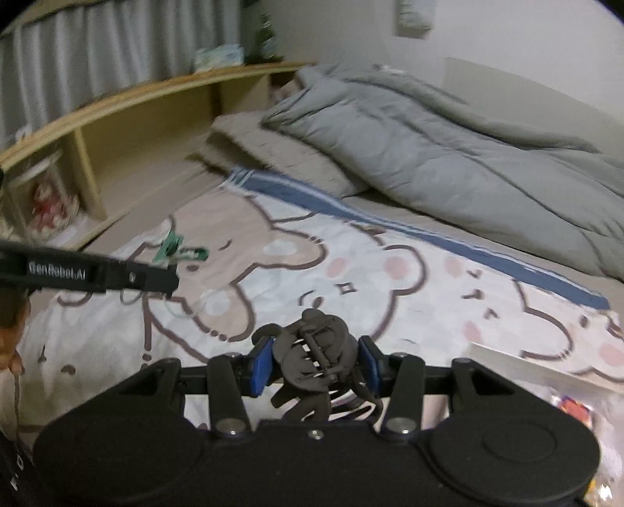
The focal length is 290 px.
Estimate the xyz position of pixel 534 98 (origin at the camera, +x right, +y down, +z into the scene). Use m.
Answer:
(0.791, -0.633, 0.699)

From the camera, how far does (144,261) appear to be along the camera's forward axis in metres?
0.473

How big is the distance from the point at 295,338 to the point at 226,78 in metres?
0.907

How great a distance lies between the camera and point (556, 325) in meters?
0.373

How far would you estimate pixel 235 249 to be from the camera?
0.531 meters

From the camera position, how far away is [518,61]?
0.655 m

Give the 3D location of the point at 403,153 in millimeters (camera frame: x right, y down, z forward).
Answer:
(205, -281, 636)

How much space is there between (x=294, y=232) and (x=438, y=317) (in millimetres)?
315

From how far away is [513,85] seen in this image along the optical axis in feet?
2.363

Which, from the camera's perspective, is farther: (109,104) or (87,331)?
(109,104)

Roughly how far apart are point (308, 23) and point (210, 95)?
1.779ft

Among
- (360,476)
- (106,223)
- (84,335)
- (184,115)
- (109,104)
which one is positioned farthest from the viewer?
(184,115)

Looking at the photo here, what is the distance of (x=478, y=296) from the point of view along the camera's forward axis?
42.7 centimetres

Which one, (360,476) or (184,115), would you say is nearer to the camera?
(360,476)

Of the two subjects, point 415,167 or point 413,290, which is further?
point 415,167

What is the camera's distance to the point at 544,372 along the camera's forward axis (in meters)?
0.281

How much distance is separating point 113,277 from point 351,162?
24.24 inches

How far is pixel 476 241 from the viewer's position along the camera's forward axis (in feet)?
1.903

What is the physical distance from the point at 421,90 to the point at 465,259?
0.602m

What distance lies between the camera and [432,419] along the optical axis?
276 mm

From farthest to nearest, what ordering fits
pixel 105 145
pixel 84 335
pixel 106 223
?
1. pixel 105 145
2. pixel 106 223
3. pixel 84 335

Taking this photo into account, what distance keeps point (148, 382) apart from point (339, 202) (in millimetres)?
611

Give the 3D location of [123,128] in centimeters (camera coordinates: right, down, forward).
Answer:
(-63.1, -45.9, 69.9)
